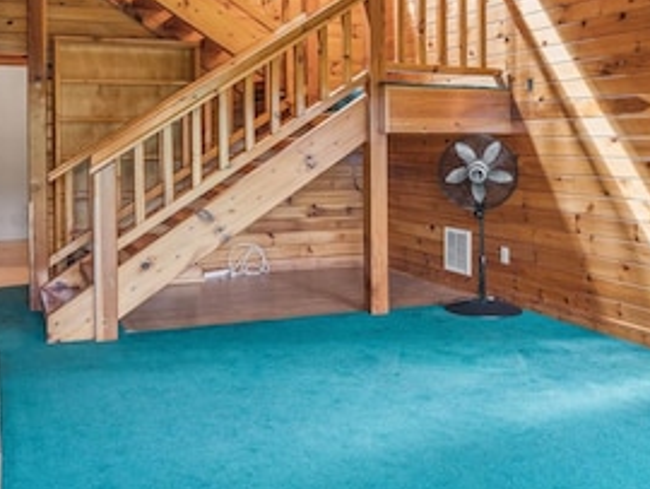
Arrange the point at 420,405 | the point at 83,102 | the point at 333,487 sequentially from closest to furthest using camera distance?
the point at 333,487 → the point at 420,405 → the point at 83,102

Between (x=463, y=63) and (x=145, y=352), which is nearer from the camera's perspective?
(x=145, y=352)

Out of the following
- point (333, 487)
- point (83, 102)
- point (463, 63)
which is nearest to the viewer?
point (333, 487)

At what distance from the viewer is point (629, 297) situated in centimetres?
475

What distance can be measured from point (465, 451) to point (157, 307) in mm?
3186

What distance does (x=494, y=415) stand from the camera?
3559 mm

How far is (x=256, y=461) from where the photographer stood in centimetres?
310

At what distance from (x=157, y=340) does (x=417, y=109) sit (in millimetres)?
2259

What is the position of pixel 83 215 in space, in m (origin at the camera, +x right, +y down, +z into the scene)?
(-2.06, -0.27, 6.84)

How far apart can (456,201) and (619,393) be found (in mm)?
2030

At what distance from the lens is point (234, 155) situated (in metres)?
5.42

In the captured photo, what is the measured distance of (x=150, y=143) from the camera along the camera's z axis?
6899 mm

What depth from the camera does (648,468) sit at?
2997mm

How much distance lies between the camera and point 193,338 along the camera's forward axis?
16.2 ft

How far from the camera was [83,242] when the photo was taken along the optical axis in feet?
18.6

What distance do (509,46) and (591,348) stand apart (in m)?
2.18

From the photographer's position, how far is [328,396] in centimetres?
385

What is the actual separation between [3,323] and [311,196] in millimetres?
3045

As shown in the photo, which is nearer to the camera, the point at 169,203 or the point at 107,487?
the point at 107,487

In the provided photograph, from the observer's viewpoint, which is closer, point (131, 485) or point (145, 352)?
point (131, 485)

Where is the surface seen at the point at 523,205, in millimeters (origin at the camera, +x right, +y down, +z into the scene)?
(1393, -291, 5600)

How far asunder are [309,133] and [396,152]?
2167 millimetres

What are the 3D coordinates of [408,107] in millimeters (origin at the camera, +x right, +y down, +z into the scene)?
(568, -952, 5363)
